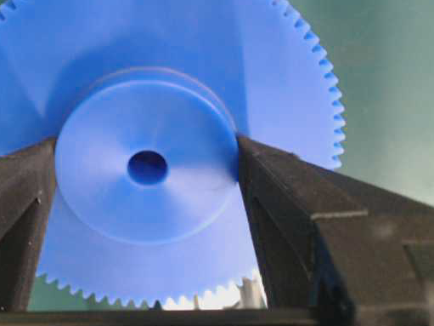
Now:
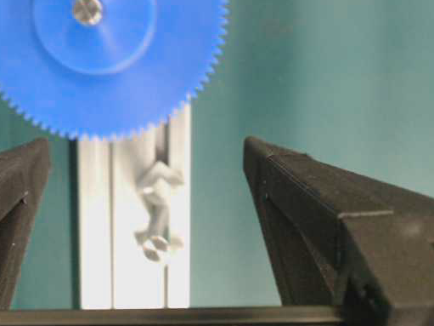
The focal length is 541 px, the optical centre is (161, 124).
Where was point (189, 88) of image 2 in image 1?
hidden
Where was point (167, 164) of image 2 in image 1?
hidden
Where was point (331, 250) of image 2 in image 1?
on the gripper
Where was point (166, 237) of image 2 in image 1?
hidden
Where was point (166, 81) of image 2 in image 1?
hidden
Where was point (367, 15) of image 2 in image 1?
out of view
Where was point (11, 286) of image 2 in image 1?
on the gripper
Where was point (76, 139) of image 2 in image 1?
hidden
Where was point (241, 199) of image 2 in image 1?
hidden
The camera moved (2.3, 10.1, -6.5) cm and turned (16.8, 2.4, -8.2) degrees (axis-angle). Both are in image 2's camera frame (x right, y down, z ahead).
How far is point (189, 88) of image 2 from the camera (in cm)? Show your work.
Match in image 1: hidden, so can't triangulate
Depth by eye ≈ 26.1 cm
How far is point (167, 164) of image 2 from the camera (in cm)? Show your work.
Match in image 1: hidden, so can't triangulate
Depth by eye ≈ 29.4 cm
